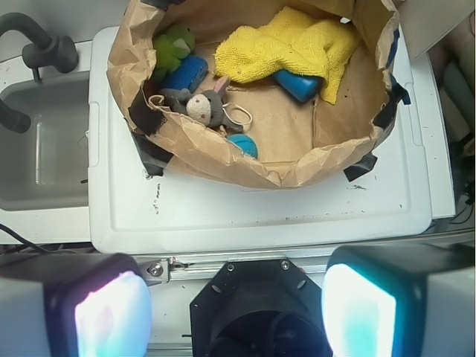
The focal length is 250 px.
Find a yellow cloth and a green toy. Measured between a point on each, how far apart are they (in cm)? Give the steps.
Yellow cloth: pixel (286, 44), depth ~ 26.2 cm
Green toy: pixel (172, 44), depth ~ 26.6 cm
Offset across the image ~ 12.6 cm
Depth offset = 26.6 - 26.2 = 0.4 cm
Total distance = sqrt(offset across the image**2 + depth offset**2) = sqrt(12.6**2 + 0.4**2) = 12.6 cm
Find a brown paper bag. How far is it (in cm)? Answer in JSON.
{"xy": [216, 158], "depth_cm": 16.8}
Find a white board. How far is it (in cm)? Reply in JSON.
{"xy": [260, 216], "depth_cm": 28.5}
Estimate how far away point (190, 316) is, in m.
0.26
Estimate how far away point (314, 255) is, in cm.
27.5
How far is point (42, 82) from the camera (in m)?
0.33
